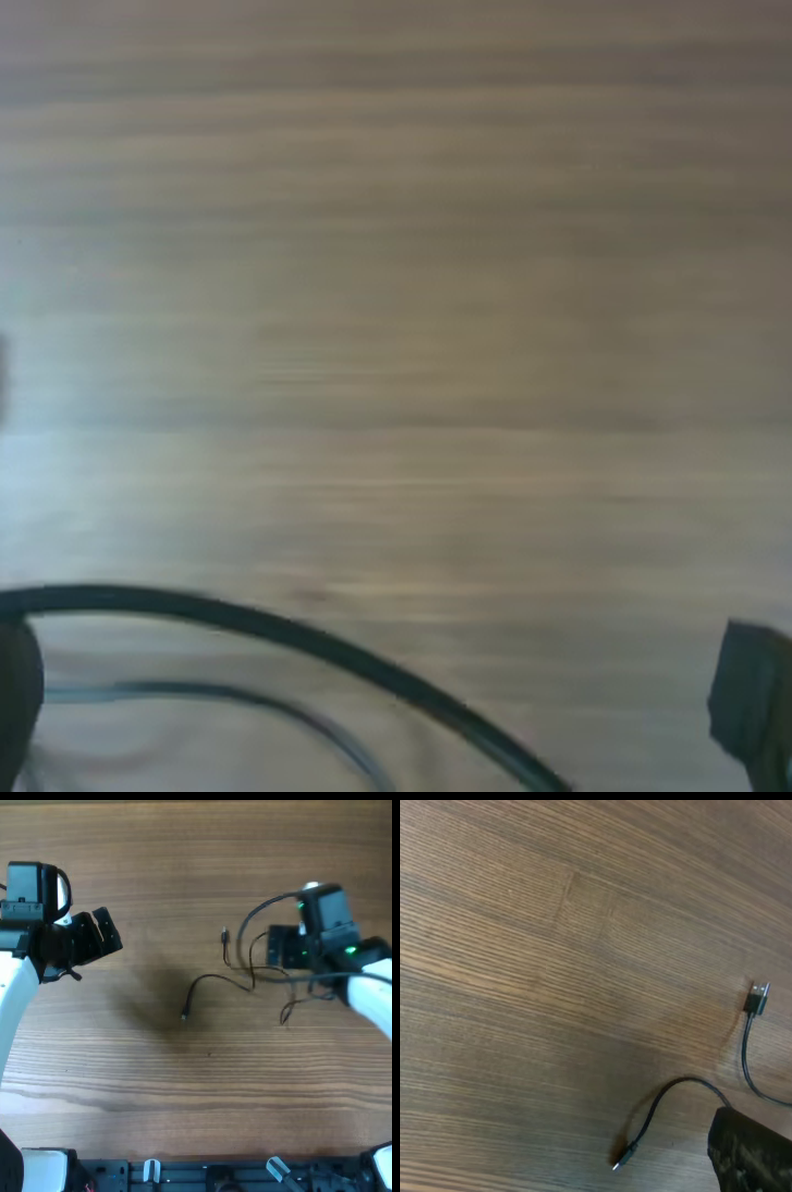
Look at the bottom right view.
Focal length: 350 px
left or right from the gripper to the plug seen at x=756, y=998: right
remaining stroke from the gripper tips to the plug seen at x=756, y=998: 8.0 in
